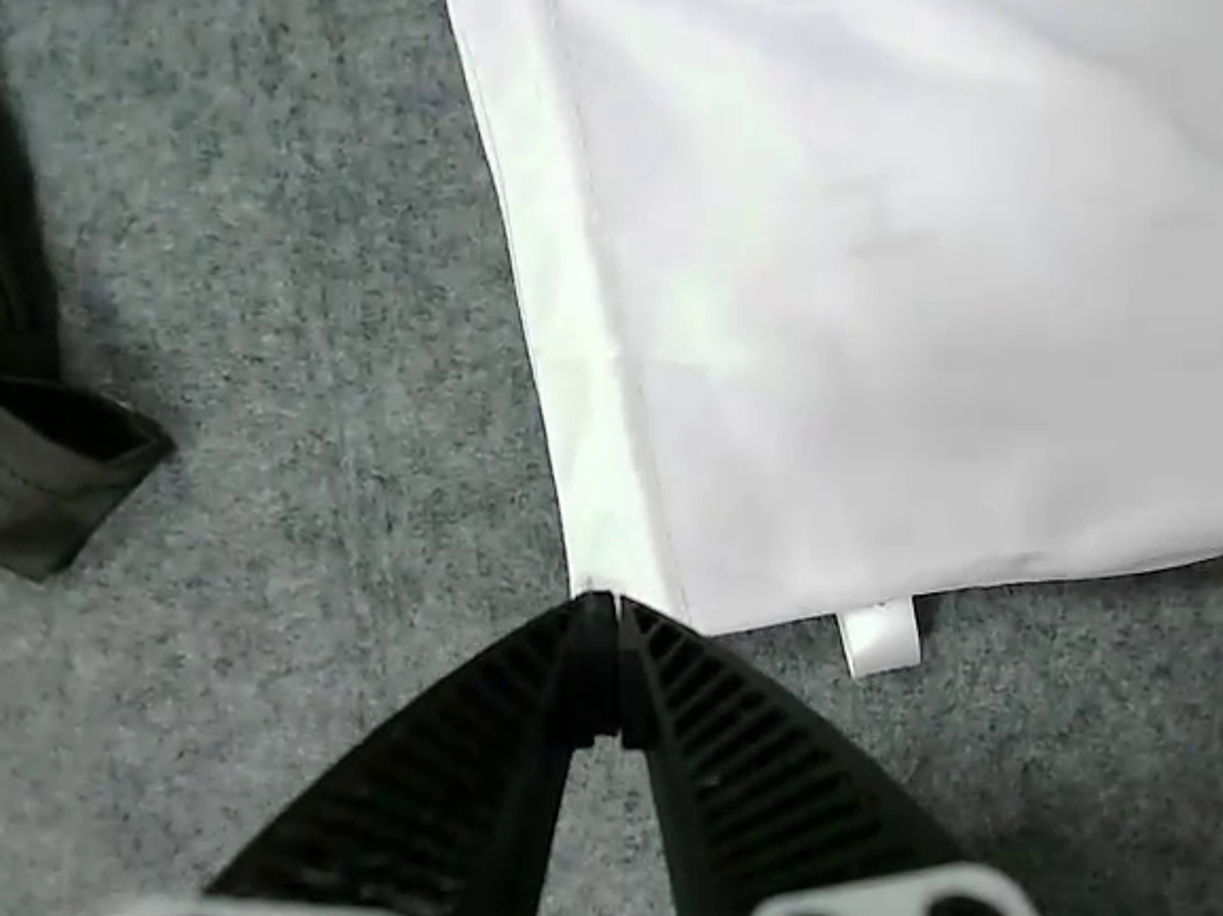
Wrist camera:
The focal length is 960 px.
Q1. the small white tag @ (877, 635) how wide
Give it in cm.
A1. 1.5 centimetres.

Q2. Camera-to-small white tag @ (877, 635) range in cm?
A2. 18.9 centimetres.

